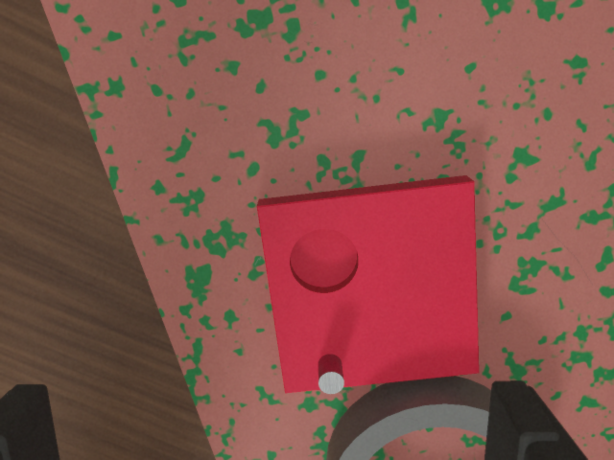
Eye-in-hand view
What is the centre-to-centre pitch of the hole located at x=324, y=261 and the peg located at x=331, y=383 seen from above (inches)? 1.9 inches
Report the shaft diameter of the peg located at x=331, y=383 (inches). 0.4 inches
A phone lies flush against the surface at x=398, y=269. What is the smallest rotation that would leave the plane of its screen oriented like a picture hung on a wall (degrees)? 90°
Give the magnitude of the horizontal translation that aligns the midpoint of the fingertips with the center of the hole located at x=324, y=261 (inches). 0.7 inches
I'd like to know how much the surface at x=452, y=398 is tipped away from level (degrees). 90°
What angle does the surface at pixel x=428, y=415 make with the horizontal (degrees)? 0°
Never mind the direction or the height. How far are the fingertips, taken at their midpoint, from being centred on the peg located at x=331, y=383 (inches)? 2.3 inches
